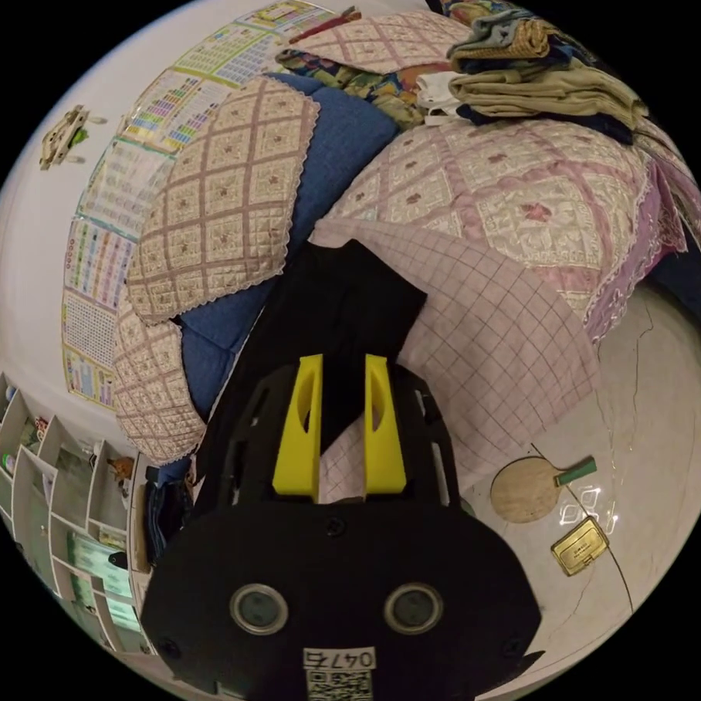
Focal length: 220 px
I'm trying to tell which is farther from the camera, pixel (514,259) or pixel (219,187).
Pixel (219,187).

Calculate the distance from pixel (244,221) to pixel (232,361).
672 millimetres.

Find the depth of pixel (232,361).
1019 millimetres.

